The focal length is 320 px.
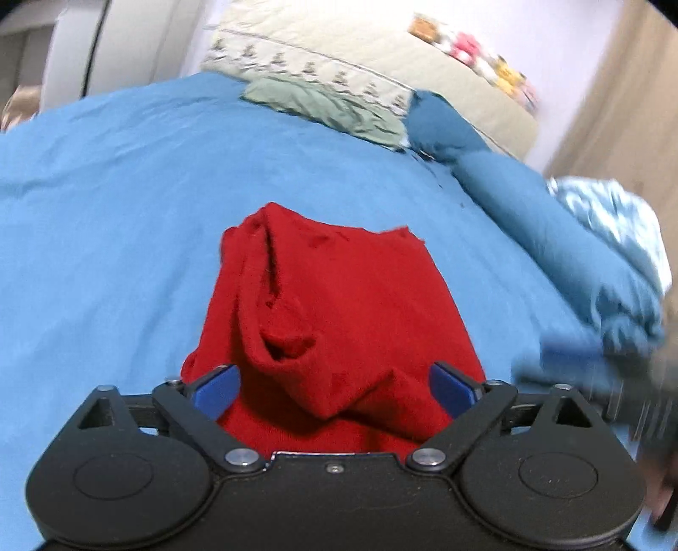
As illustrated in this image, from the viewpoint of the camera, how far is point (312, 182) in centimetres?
46.9

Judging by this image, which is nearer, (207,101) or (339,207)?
(339,207)

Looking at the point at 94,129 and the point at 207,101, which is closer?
the point at 94,129

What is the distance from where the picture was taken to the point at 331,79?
1.188 metres

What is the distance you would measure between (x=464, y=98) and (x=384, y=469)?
5.676 ft

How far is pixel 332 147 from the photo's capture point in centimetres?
72.5

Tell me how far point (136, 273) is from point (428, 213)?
0.547 meters

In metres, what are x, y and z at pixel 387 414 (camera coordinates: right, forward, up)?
(0.028, 0.159, -0.067)

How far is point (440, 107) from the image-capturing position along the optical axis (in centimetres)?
123.6

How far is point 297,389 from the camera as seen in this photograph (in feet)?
0.461

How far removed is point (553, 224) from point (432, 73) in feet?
3.512

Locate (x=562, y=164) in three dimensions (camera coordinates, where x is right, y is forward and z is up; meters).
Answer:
(1.056, 1.086, 0.595)

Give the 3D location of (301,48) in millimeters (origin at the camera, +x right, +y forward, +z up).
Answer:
(-162, 1090, 1098)

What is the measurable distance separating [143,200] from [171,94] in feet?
1.887

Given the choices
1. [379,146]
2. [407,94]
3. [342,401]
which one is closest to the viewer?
[342,401]

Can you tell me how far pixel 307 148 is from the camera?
62.8 centimetres

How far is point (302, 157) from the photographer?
557mm

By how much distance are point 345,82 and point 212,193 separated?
4.049 feet

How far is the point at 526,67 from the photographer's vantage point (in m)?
1.209

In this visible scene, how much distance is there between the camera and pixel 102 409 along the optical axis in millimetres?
73

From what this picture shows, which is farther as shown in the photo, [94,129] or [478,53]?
[478,53]

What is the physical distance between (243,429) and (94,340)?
10.5 cm

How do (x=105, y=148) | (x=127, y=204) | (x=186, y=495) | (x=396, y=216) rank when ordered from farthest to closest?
(x=396, y=216) → (x=105, y=148) → (x=127, y=204) → (x=186, y=495)
